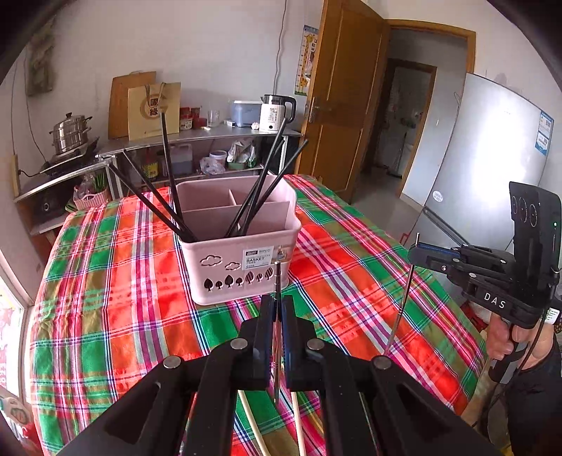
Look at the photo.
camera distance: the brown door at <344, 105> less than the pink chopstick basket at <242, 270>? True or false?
false

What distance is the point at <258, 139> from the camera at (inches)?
58.4 inches

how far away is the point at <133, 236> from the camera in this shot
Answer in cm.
36.1 centimeters

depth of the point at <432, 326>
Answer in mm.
287 millimeters

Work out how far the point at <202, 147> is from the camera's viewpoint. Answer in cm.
138.8 centimeters

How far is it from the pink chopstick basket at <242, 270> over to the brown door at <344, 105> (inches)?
60.8 inches

